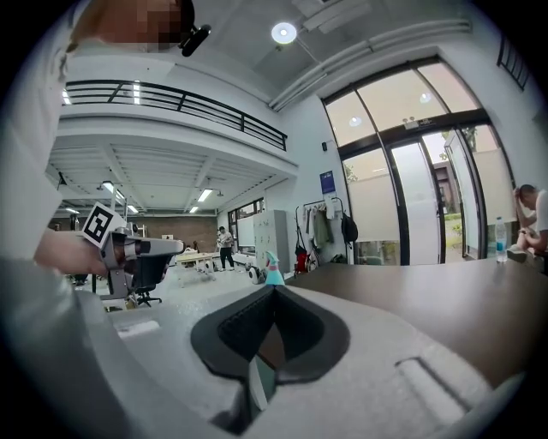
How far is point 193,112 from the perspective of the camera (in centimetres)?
161.2

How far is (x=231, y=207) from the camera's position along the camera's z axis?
18.080 ft

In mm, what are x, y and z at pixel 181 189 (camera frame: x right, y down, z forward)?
(-2878, -959, 3399)

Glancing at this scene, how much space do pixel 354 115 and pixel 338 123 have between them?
16.38 inches

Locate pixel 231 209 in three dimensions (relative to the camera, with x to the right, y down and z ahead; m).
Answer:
(-1.970, -0.515, 5.537)

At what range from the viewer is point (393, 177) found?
5.827 ft

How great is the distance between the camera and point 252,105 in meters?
2.63

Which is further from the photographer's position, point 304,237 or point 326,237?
point 304,237

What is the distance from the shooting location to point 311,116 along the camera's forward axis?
8.776 ft

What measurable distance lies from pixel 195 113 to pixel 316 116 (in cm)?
264.7

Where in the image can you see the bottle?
(271, 269)

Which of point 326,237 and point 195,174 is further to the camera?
point 195,174

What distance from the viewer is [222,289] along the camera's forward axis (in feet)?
9.25

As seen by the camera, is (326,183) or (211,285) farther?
(211,285)

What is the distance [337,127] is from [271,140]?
1613 mm

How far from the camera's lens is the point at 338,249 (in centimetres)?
232.4

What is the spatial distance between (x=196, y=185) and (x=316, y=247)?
10.574 ft

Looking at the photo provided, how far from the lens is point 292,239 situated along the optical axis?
10.362 ft
